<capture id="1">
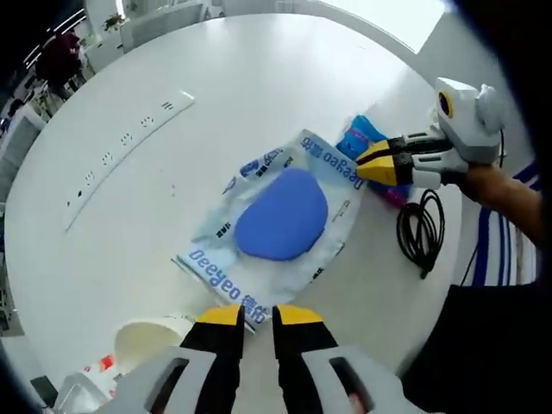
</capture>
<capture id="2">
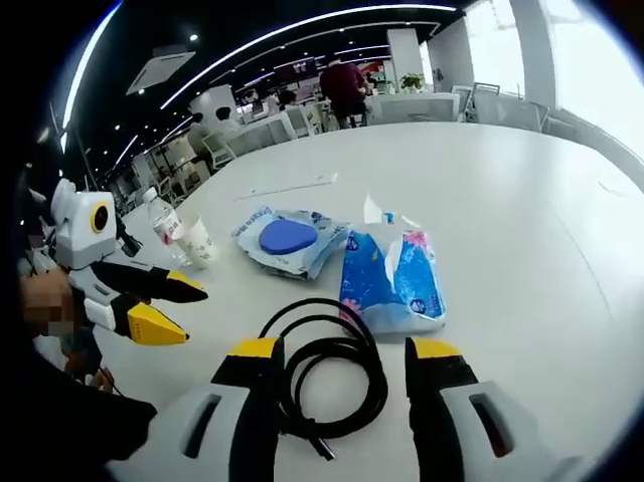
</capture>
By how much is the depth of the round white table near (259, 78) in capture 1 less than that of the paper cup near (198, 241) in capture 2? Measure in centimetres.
5.7 centimeters
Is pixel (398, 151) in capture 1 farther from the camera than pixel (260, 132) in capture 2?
No
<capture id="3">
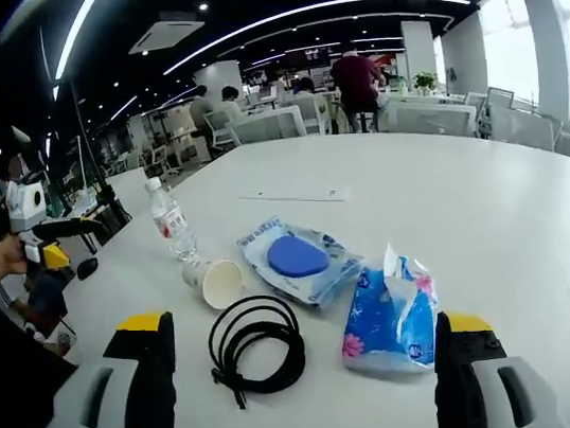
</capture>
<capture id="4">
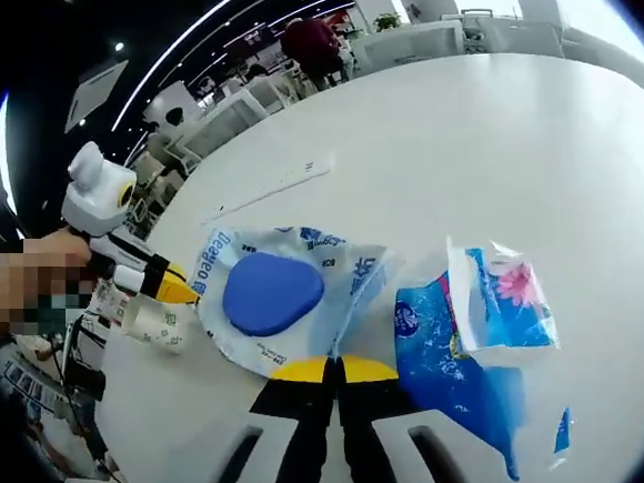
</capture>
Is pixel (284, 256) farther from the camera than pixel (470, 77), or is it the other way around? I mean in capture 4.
Pixel (470, 77)
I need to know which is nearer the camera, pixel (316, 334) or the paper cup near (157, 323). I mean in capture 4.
Pixel (316, 334)
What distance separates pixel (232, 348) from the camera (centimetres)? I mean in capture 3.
~25.1 centimeters
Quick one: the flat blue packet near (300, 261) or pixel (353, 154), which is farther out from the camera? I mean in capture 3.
Pixel (353, 154)
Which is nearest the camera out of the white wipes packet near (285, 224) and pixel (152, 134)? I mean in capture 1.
The white wipes packet near (285, 224)
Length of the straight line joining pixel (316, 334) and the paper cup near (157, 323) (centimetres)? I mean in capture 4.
~20.2 centimeters
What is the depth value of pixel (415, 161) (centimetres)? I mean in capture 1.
~13.2 centimeters
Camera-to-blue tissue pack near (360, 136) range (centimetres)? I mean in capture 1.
~21.3 centimeters
